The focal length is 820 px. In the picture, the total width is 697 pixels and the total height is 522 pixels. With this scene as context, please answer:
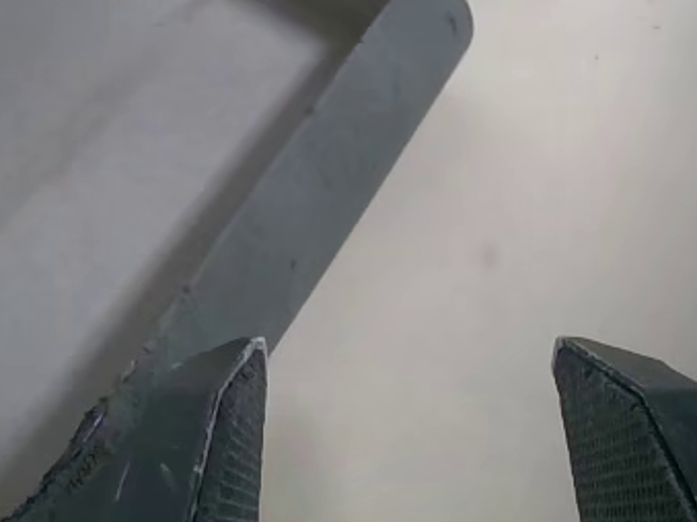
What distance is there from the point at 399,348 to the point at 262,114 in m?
0.066

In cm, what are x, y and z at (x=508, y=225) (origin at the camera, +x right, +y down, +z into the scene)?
(3.5, -0.8, 17.7)

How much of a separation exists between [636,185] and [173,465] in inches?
5.76

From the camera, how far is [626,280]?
0.171 m

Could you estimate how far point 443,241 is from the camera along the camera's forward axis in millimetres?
174

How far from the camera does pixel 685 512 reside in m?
0.066

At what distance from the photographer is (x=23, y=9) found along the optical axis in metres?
0.196

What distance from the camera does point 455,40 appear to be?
7.09 inches

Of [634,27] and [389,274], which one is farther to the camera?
[634,27]

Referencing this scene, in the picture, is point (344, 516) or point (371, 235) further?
point (371, 235)

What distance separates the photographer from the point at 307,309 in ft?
0.532

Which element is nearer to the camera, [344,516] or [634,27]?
[344,516]

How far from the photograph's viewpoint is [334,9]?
20.2 cm

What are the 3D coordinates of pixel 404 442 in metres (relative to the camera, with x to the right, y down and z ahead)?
(0.010, 0.032, 0.145)

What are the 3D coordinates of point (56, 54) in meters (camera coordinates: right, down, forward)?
(-0.069, -0.049, 0.195)

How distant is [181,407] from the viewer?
7.7 centimetres

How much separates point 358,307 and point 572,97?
8.2 centimetres

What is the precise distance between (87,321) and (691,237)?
0.128 meters

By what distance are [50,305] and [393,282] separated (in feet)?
0.220

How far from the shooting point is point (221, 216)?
169 millimetres

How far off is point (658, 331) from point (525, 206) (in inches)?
1.53
